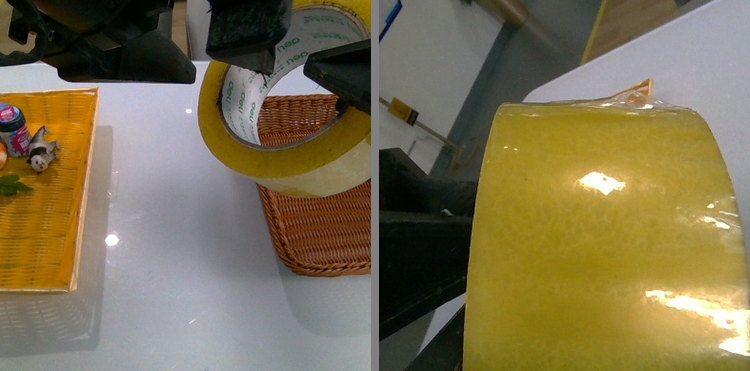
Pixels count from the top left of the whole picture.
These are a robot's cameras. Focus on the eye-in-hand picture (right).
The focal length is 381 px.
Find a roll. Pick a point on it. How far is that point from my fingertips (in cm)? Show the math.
Where the fingertips would meet: pixel (587, 286), depth: about 10.0 cm
Roll: pixel (606, 283), depth: about 6.4 cm
Forward = object depth - fingertip depth = 6.4 - 10.0 = -3.6 cm
Right of the fingertips: about 0.0 cm
Down from the fingertips: about -0.9 cm
Straight-line distance = sqrt(forward^2 + right^2 + down^2) = sqrt((-3.6)^2 + 0.0^2 + (-0.9)^2) = 3.7 cm
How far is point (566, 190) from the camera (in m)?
0.068
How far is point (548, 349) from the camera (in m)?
0.062
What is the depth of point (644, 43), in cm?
71.6
